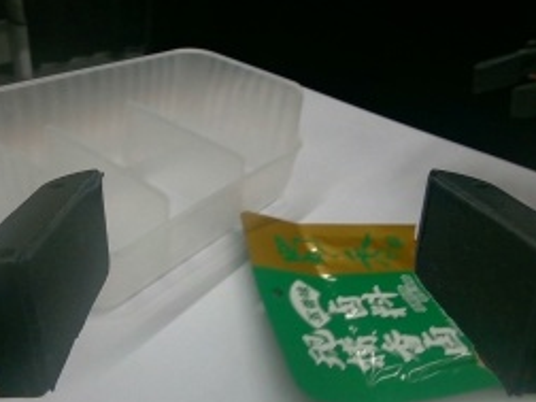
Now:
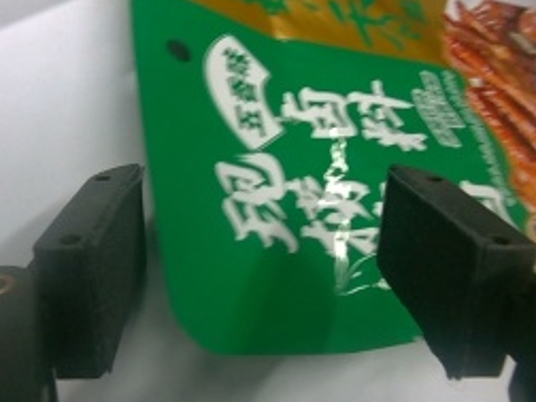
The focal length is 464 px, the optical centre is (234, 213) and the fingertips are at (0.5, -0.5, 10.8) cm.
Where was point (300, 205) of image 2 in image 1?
[344, 350]
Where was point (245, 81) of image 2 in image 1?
[309, 299]
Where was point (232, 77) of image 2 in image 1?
[302, 299]
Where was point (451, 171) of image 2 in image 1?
[423, 323]
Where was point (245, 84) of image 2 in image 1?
[309, 300]
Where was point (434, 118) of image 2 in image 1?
[411, 298]
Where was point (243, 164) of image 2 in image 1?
[314, 335]
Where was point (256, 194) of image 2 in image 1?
[322, 346]
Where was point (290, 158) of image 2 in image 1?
[336, 329]
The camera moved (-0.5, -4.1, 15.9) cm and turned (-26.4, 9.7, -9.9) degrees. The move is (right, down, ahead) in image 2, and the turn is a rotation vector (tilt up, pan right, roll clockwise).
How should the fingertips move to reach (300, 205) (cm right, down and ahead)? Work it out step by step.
In image 1: (344, 350)
Lens distortion: small
Without the rotation = (344, 350) rotated by (26.4, -9.7, 9.9) degrees = (255, 141)
Disparity in y = 141 − 205 = -64 px
Pixels from centre = 141 − 213 = -72 px
Depth = (focal length × move down − pixels from centre × move ahead) ÷ disparity = (464 × (-4.1) − (-72) × 15.9) ÷ (-64) = (-1902.4 − (-1144.8)) ÷ (-64) = -757.6 ÷ (-64) = 11.8 cm
Right of the camera = (x − centre x) × depth ÷ focal length = (300 − 234) × 11.8 ÷ 464 = 1.7 cm
Down from the camera = (y − centre y) × depth ÷ focal length = (205 − 213) × 11.8 ÷ 464 = -0.2 cm
From the fingertips = (right, down, depth) − fingertips = (1.7, -0.2, 11.8) − (0.5, -0.5, 10.8) = (1.2, 0.3, 1.0) cm
Between the fingers? maybe
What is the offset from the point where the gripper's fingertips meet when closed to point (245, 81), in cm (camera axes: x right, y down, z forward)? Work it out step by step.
In image 1: (309, 299)
Lens distortion: small, but the point shifts too little to triangulate reliably
Depth by eye ≈ 13.6 cm
Right of the camera = (x − centre x) × depth ÷ focal length = (245 − 234) × 13.6 ÷ 464 = 0.3 cm
Down from the camera = (y − centre y) × depth ÷ focal length = (81 − 213) × 13.6 ÷ 464 = -3.9 cm
From the fingertips = (right, down, depth) − fingertips = (0.3, -3.9, 13.6) − (0.5, -0.5, 10.8) = (-0.2, -3.4, 2.8) cm
Between the fingers? no
